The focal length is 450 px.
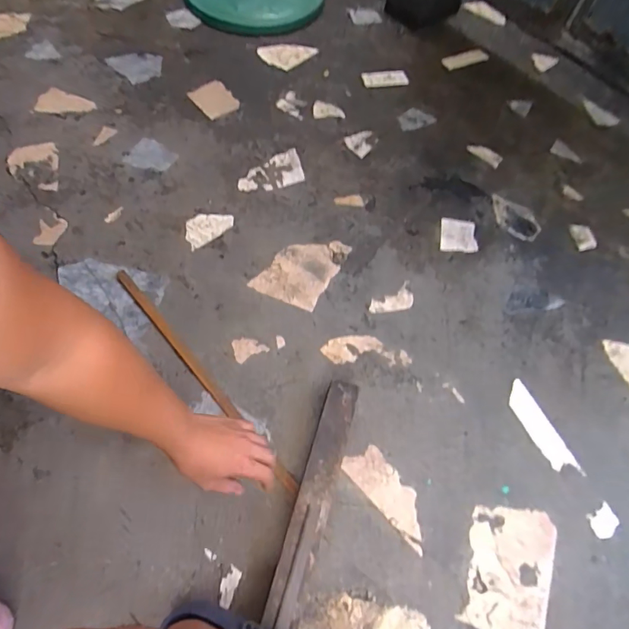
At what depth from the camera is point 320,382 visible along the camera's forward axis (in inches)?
30.17

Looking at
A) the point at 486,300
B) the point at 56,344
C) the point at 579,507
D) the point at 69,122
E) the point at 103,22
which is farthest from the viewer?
the point at 103,22

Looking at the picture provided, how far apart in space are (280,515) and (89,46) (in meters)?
1.308

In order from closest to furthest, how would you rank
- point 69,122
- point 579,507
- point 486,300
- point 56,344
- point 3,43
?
point 56,344 → point 579,507 → point 486,300 → point 69,122 → point 3,43

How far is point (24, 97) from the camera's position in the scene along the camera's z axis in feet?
3.470

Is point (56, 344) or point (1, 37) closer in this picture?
point (56, 344)

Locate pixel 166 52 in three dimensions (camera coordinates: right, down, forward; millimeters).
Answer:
(-405, -718, 1218)

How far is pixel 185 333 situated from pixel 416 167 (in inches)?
26.02

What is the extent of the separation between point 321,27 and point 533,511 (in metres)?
1.368

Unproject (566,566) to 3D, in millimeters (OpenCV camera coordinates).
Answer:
(368, 369, 664)

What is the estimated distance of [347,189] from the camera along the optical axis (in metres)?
0.995

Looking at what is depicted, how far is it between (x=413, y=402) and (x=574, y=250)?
518 millimetres

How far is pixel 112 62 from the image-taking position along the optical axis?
118.9cm

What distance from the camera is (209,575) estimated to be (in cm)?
61.5

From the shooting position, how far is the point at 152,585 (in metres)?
0.602

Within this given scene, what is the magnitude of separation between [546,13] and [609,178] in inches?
18.18

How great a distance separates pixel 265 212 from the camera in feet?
3.122

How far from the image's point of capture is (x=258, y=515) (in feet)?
2.145

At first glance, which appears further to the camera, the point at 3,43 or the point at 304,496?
the point at 3,43

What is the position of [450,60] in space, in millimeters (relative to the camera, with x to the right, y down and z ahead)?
(391, -730, 1308)

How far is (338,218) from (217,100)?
0.475 meters

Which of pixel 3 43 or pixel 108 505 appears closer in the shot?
pixel 108 505

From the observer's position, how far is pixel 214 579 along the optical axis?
0.611 m
